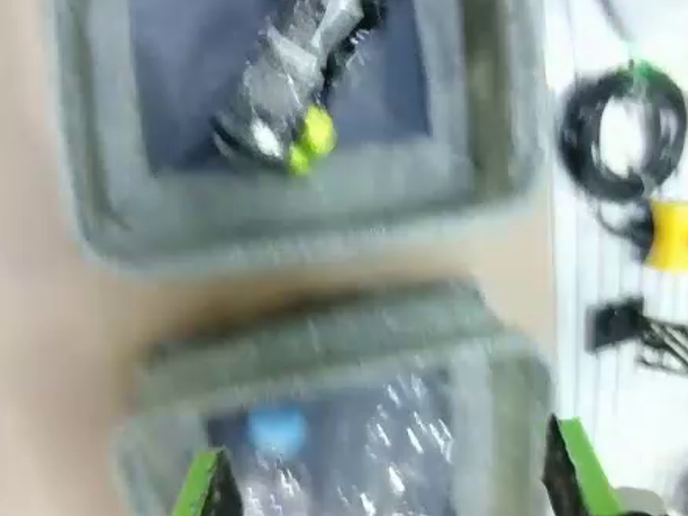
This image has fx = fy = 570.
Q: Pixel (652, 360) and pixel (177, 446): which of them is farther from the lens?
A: Pixel (652, 360)
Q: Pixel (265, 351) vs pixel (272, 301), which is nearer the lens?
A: Pixel (265, 351)
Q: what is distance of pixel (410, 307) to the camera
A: 28.4 cm
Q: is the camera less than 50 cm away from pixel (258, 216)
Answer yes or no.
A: Yes
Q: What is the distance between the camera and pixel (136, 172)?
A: 28.6 cm
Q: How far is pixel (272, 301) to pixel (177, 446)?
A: 10.6 cm
